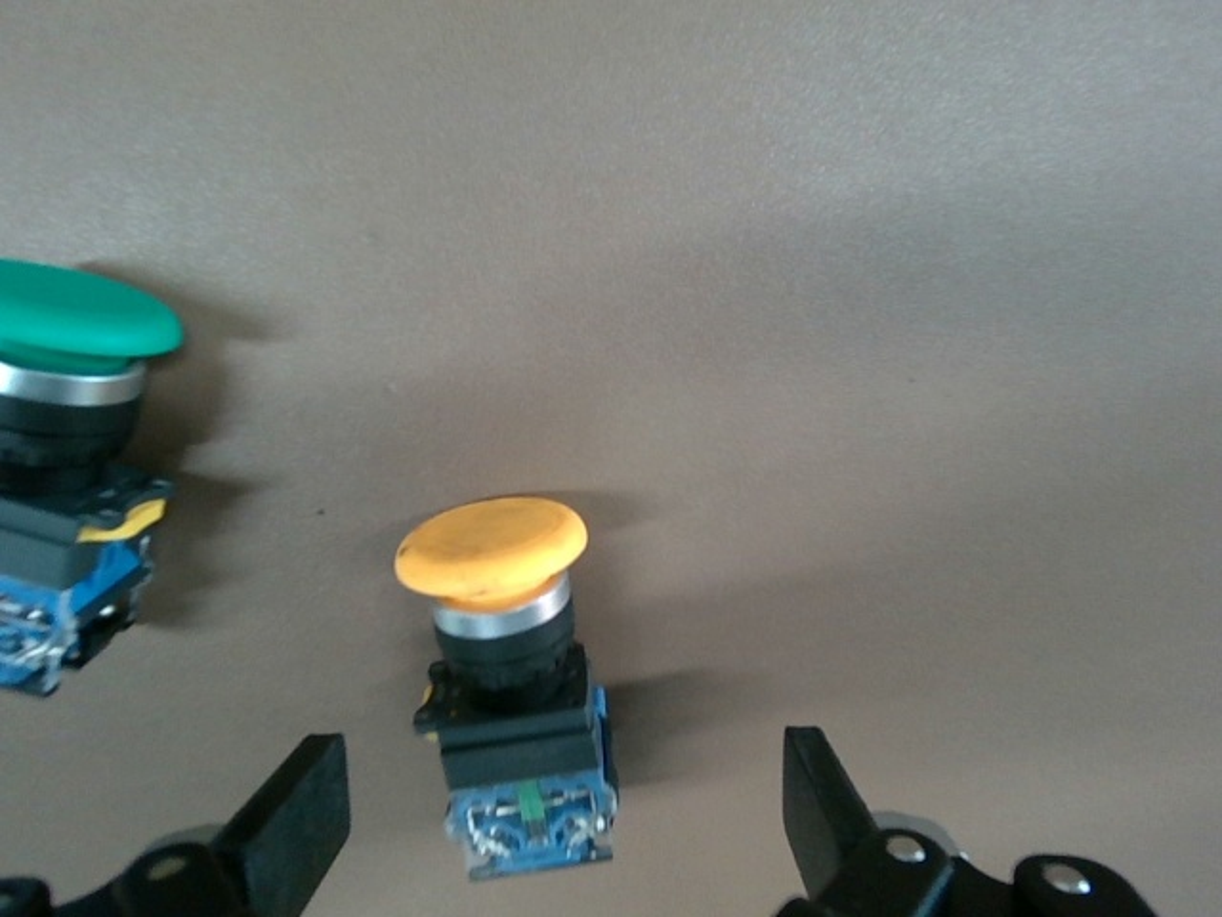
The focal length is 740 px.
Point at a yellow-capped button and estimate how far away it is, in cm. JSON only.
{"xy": [489, 554], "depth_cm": 14.4}
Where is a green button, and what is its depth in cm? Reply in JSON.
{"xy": [65, 319], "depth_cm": 12.9}
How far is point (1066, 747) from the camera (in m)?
0.194
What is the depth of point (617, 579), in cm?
17.6
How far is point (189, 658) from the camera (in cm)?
17.3
